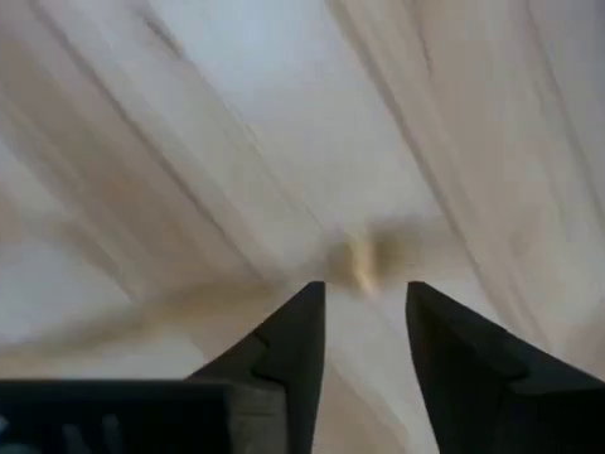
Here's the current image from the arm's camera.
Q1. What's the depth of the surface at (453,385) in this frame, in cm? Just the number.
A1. 8.4

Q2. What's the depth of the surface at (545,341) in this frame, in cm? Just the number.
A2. 20.4

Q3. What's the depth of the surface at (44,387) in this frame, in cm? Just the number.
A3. 3.7

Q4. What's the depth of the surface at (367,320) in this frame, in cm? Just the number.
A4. 17.5

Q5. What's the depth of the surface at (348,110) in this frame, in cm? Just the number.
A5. 15.2

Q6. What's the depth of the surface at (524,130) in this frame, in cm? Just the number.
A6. 17.2

